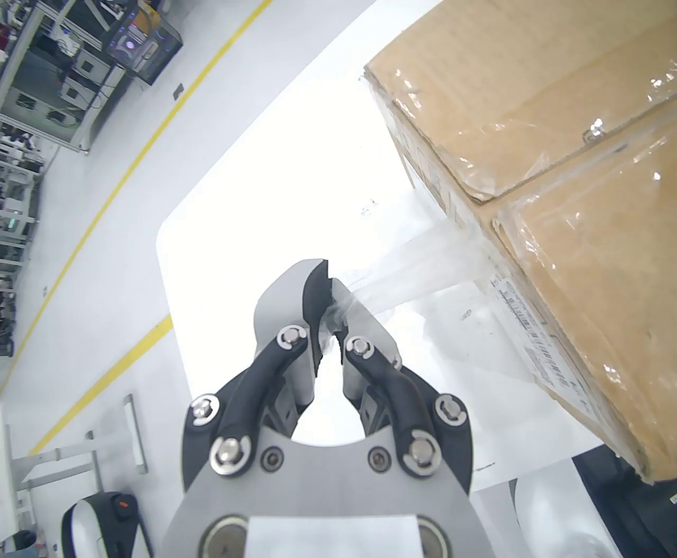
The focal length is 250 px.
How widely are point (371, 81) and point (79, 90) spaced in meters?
3.523

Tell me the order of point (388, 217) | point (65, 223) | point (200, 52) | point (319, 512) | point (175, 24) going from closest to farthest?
1. point (319, 512)
2. point (388, 217)
3. point (200, 52)
4. point (175, 24)
5. point (65, 223)

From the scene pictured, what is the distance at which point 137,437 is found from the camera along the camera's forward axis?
1.427 m

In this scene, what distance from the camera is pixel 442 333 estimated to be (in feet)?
0.857

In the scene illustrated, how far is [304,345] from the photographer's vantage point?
88 millimetres

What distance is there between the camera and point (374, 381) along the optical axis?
0.080m

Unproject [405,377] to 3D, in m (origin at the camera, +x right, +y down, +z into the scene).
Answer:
(0.024, 0.031, 0.081)

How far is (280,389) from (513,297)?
4.90 inches

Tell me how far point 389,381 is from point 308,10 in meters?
2.027

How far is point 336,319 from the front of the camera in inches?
4.42

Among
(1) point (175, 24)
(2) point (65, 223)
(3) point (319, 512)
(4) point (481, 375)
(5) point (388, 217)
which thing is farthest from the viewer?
(2) point (65, 223)

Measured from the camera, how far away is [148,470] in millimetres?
1376

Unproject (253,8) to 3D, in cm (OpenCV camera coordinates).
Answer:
(-52.4, -187.3, 159.3)

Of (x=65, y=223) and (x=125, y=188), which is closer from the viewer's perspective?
(x=125, y=188)

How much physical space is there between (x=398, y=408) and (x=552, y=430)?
9.66 inches

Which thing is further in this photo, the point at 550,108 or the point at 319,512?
the point at 550,108

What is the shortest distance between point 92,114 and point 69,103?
0.210m

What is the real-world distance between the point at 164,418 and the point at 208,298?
54.97 inches

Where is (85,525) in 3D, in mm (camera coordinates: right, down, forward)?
(-1326, 1329, 1174)

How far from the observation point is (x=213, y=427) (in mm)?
67

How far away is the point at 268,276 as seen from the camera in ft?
1.240

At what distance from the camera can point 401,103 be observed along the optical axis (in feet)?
0.453
